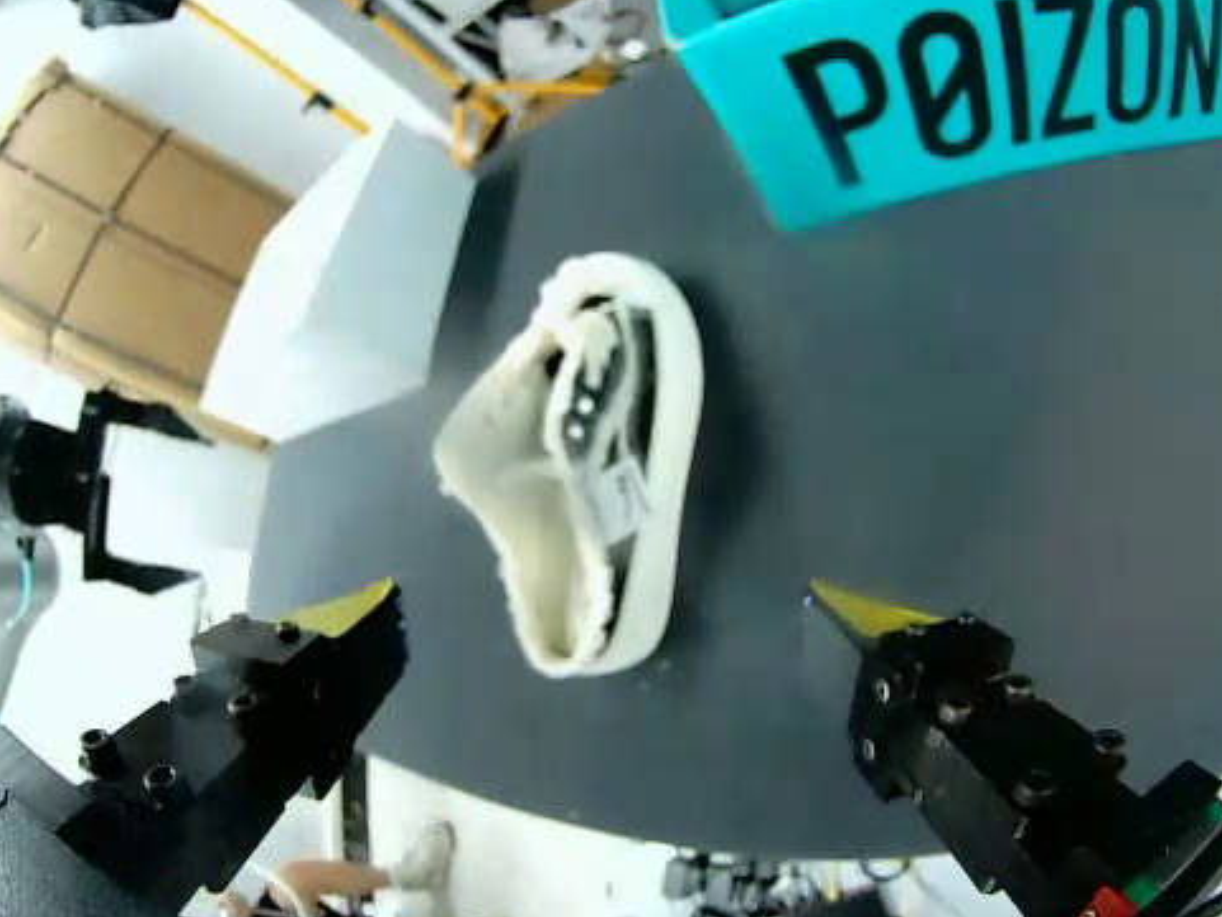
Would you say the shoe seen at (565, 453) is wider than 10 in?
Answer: no
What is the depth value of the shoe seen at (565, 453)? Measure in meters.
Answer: 0.246 m
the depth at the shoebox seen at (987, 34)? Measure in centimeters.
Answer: 16.5 cm
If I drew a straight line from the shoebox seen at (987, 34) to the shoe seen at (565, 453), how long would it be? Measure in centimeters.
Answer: 30.0 cm
